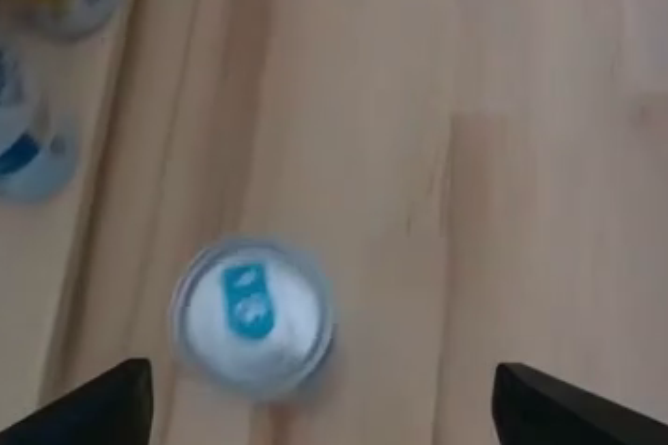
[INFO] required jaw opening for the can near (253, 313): 5.3 cm.
